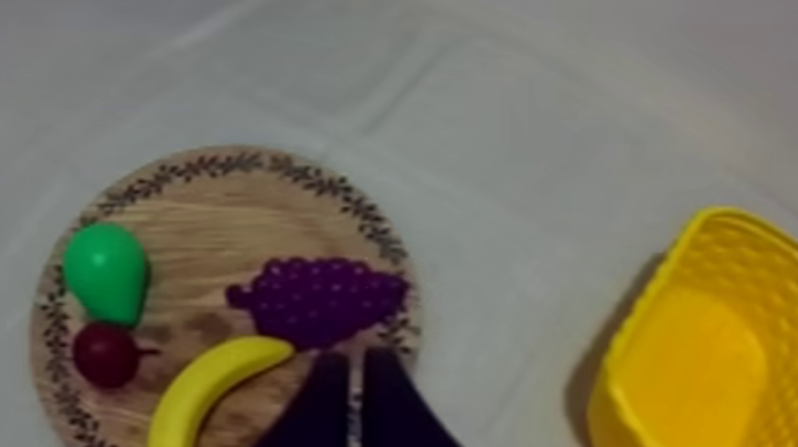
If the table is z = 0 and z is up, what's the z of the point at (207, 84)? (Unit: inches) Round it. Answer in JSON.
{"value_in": 0}
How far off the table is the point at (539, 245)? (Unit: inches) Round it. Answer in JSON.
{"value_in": 0}
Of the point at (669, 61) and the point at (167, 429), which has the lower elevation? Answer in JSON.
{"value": "point at (167, 429)"}
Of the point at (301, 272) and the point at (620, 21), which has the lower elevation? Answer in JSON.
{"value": "point at (301, 272)"}
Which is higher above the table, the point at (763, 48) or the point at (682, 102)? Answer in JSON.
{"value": "point at (763, 48)"}
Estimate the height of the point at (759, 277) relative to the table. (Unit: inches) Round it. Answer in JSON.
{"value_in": 2}
